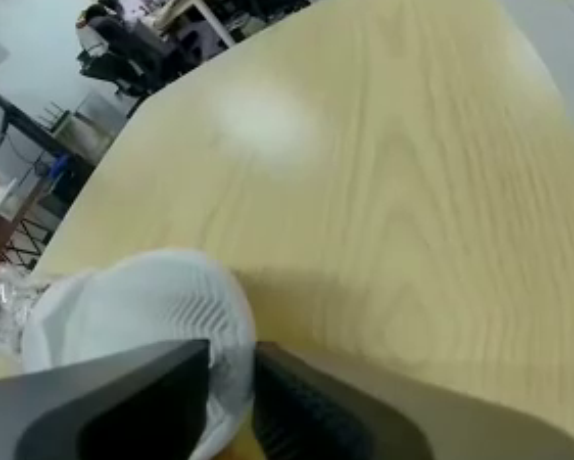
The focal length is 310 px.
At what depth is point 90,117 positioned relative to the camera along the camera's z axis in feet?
9.13

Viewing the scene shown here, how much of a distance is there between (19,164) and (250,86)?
2431 millimetres

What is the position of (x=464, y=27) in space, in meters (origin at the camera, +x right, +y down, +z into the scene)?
(0.133, -0.140, 0.183)

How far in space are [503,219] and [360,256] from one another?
0.208 ft

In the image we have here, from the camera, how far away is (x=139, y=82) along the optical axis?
2.28m

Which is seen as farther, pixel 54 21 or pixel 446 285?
pixel 54 21

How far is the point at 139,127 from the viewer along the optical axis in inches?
18.92

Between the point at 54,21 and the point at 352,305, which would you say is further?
the point at 54,21

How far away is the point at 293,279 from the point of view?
0.16 metres

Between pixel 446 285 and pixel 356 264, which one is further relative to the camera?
pixel 356 264

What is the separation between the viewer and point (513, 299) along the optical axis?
0.336 feet

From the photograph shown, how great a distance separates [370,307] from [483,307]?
44 millimetres

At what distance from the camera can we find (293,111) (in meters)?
0.24

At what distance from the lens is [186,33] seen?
7.092ft

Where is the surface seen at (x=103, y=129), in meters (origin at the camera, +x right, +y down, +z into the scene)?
(-1.832, -0.985, 2.633)

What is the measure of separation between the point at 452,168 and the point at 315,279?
85 mm

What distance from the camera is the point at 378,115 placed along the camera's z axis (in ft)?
0.61

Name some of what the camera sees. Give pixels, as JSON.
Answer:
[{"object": "slipper", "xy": [141, 324]}]
